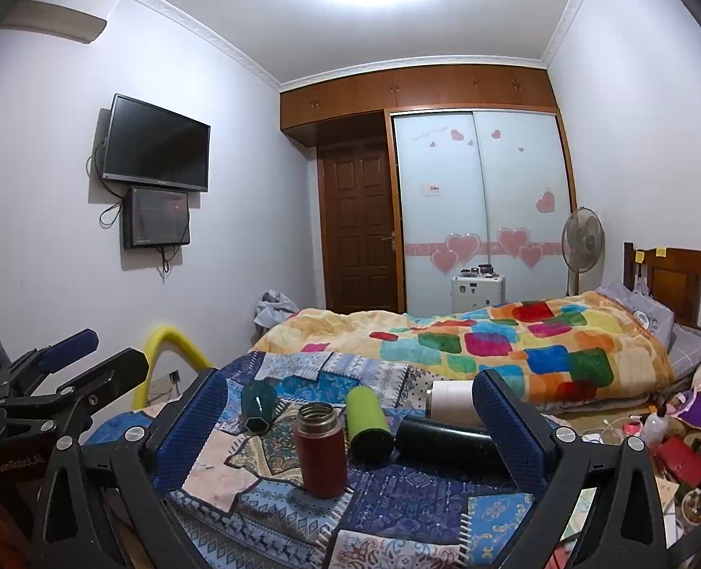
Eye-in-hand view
1. the camera and the spot at pixel (394, 333) less than 43 centimeters apart? Answer yes or no.
no
2. How much distance separates the camera from the spot at pixel (541, 343)?
81.6 centimeters
3. Need depth of the spot at pixel (523, 496) from the camera.
24.7 centimeters
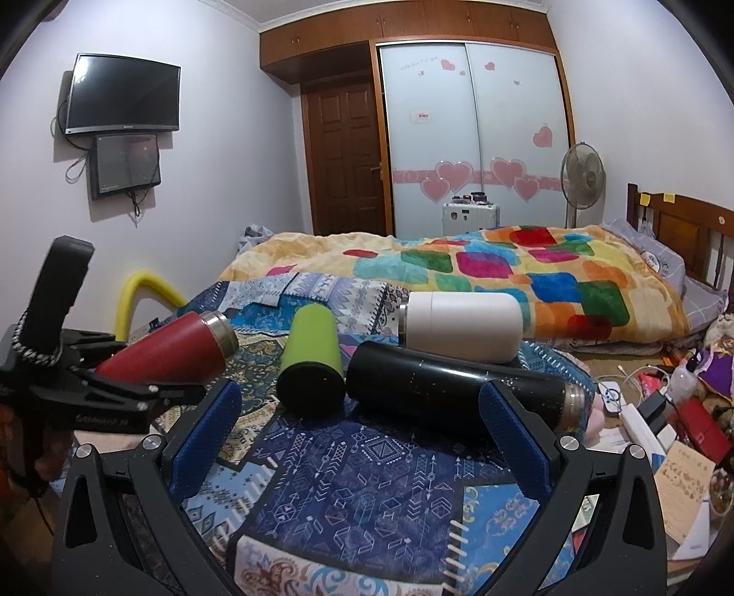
4. the camera and the spot at pixel (191, 258) less than 200 centimeters apart? Answer yes or no.
yes
5. How much distance separates the camera from the spot at pixel (275, 440)?
22.9 centimeters
6. Need depth of the spot at pixel (425, 514) from the camera.
15.3 centimeters
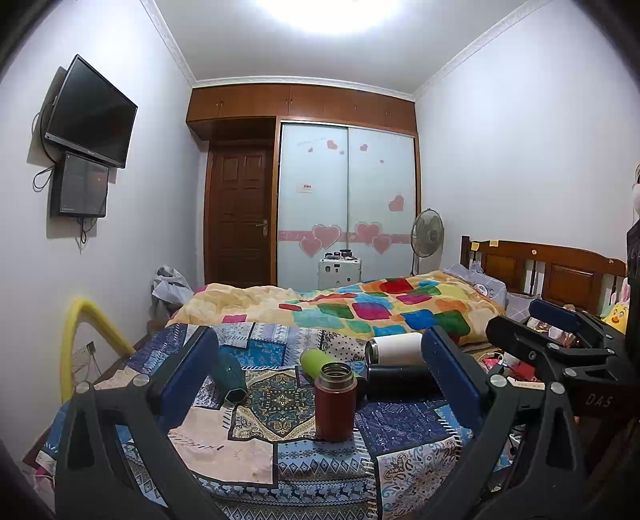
7. the camera and the spot at pixel (200, 269) less than 700 centimeters apart? Answer yes or no.
yes
8. How much distance separates the camera from the spot at pixel (382, 309)?
105.2 centimeters
9. Need depth of the spot at pixel (289, 427) from the camera.
33.0 centimeters
